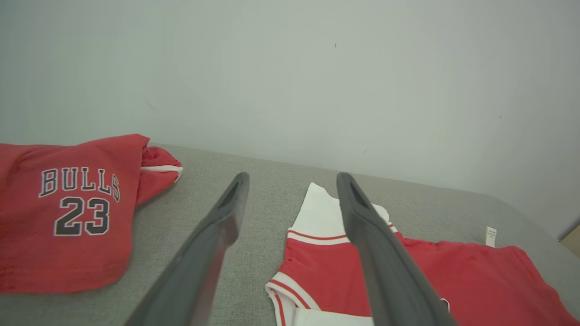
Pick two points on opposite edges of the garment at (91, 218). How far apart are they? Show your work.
Physical size ≈ 12.8 cm
Edge pixels: (91, 141), (91, 288)
Size in pixels = 288 - 141 = 147 px
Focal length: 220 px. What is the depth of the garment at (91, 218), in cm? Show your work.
Depth = focal length * physical size / size in pixels = 220 * 12.8 / 147 = 19.2 cm
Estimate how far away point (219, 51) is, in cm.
48.6
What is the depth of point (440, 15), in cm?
48.4
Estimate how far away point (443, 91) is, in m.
0.569
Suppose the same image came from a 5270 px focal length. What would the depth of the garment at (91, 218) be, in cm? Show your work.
Depth = focal length * physical size / size in pixels = 5270 * 12.8 / 147 = 458.9 cm
